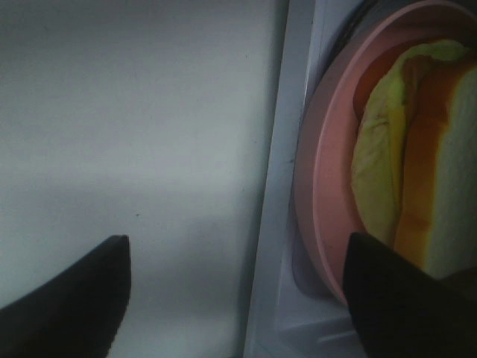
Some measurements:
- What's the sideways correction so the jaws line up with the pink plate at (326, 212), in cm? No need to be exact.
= right: 6
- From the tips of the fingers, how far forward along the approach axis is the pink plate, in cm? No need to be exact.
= 10
